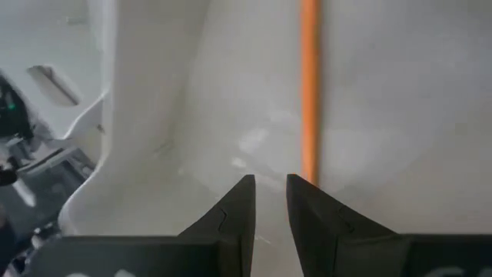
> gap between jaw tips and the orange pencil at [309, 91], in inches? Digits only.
2
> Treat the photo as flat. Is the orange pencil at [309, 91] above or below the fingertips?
above
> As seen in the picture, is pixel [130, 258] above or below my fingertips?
below
